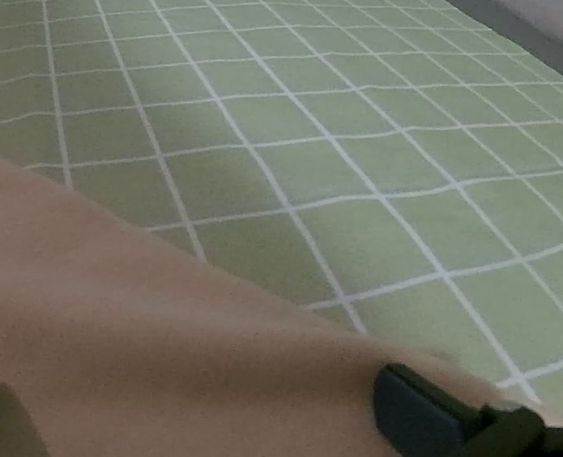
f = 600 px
Input: At what distance from the camera does point <493, 214> appear in inches? Roughly is fine. Leave out the unit.
Output: 10
Input: At what distance from the camera does point <174, 2> appear in inches? Roughly is fine. Leave out the unit.
Output: 15
Input: At what distance from the camera does point <352, 77> appear in inches? Roughly is fine. Leave out the unit.
Output: 13
Input: At what distance from the camera does point <473, 70> appear in inches? Roughly is fine. Leave out the unit.
Output: 15
Input: At what distance from the camera does point <0, 371> appear in inches? Roughly is fine. Leave out the unit.
Output: 5
